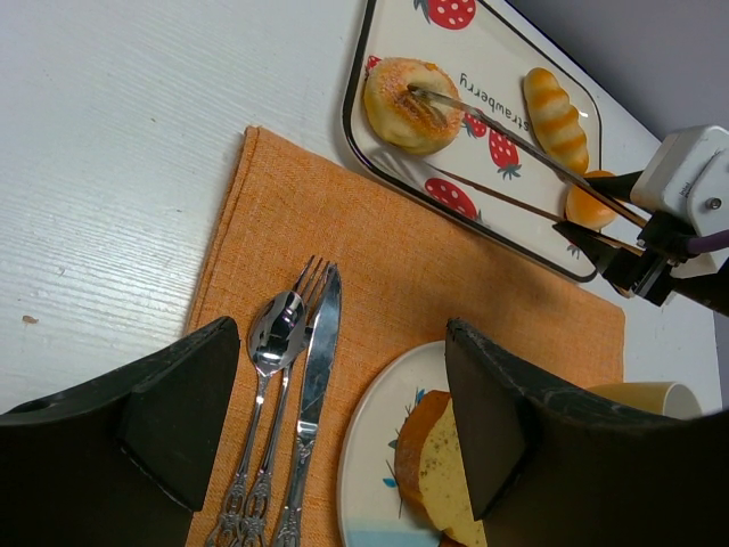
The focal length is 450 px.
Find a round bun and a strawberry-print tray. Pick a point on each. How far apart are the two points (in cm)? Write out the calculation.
Round bun: pixel (399, 109), depth ~ 35.5 cm
Strawberry-print tray: pixel (492, 46), depth ~ 49.5 cm
Offset in the image plane ~ 17.2 cm
Depth offset = 49.5 - 35.5 = 14.0 cm
Straight-line distance = sqrt(offset in the image plane**2 + depth offset**2) = sqrt(17.2**2 + 14.0**2) = 22.2 cm
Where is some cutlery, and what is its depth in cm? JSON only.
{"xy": [285, 377], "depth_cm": 29.0}
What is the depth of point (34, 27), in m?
0.257
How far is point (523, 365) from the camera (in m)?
0.100
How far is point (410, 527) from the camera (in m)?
0.317
